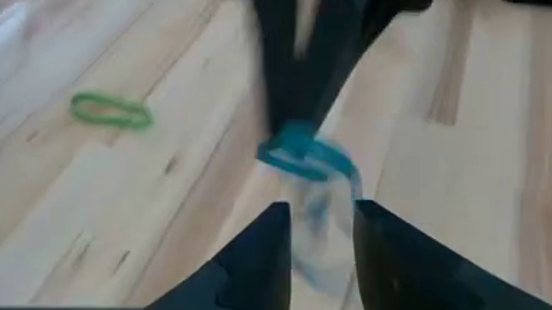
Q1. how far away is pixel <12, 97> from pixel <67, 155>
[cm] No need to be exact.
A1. Around 9 cm.

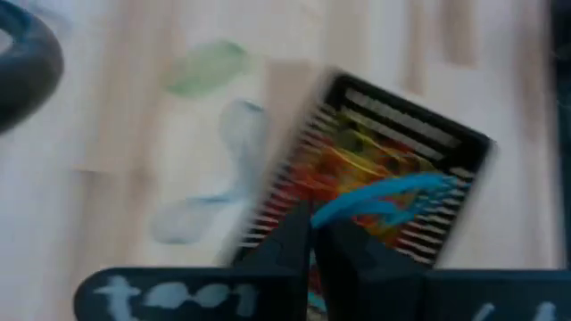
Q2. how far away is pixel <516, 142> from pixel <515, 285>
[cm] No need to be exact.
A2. Around 24 cm.

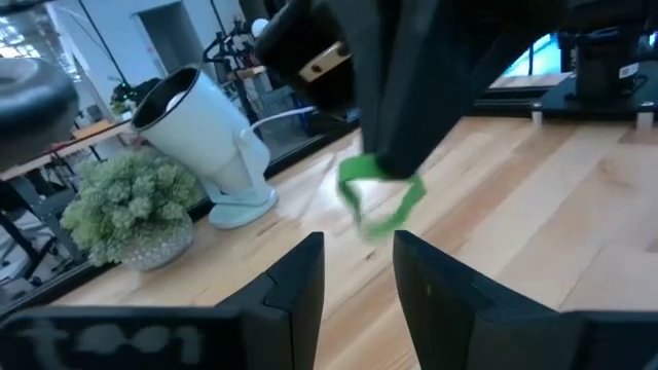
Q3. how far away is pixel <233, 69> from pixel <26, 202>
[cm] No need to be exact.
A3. Around 224 cm.

